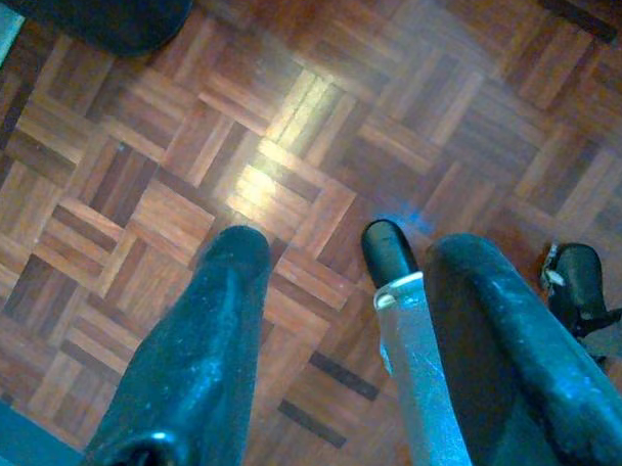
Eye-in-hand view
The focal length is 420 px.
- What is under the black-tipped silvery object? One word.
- Floor
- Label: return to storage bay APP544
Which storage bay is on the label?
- The label says storage bay APP544.
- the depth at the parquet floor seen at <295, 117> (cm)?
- ~67.0 cm
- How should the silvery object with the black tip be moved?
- Lift gently, don't drag
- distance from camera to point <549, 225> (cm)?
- ~64.6 cm
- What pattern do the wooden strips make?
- Basketweave squares
